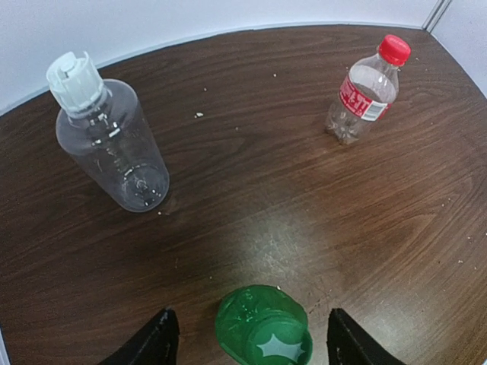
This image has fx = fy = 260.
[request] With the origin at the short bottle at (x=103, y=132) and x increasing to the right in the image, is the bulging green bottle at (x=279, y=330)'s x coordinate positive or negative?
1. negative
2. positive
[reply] 2.
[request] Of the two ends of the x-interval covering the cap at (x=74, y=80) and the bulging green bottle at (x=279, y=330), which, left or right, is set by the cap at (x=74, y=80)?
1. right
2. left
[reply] 2.
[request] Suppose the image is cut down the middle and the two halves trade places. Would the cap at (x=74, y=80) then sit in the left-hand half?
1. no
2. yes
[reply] 1.
